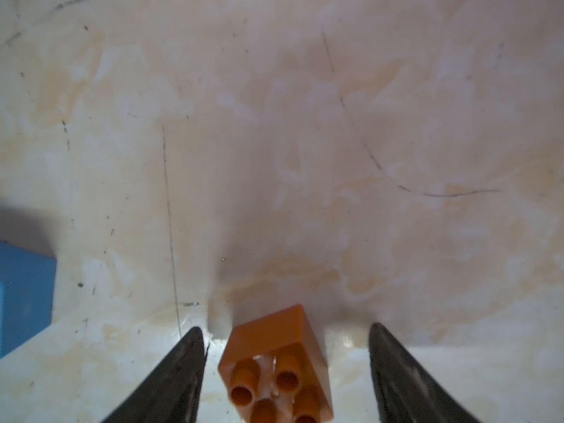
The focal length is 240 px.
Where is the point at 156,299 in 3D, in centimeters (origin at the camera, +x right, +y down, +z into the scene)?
(-5.4, 3.5, 10.4)

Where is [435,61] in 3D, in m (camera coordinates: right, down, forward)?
(0.051, -0.047, 0.076)

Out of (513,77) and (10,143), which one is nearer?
(513,77)

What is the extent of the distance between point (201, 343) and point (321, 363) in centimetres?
4.7

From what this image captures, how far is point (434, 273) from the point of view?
0.091 meters

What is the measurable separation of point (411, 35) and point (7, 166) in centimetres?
16.0

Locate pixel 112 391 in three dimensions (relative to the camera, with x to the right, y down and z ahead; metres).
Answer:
(-0.080, 0.079, 0.116)

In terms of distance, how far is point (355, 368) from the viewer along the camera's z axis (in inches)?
4.03

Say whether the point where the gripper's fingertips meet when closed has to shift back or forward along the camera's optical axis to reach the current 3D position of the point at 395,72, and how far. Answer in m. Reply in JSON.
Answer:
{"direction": "back", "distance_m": 0.019}

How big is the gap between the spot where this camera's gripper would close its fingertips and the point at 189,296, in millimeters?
44

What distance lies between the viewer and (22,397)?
122 mm

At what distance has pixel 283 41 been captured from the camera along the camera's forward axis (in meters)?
0.079

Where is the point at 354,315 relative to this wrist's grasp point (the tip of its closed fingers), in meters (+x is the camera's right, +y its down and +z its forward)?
(0.027, -0.008, 0.001)

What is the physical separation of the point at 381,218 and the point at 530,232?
54 millimetres

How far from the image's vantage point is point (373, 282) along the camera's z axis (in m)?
0.094

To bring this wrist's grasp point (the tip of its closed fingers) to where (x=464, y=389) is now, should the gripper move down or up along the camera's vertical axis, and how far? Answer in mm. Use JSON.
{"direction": "down", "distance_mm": 22}

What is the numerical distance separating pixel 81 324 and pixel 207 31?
128 millimetres

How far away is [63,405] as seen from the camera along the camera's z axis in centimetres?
12.1

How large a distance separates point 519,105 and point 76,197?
167 millimetres

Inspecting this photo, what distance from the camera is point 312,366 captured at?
0.270ft

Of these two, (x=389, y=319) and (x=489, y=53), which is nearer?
(x=489, y=53)

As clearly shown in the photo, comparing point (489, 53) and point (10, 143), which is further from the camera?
point (10, 143)

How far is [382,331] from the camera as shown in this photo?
0.089 m

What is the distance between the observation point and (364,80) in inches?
3.13

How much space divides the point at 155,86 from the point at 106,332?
0.334 ft
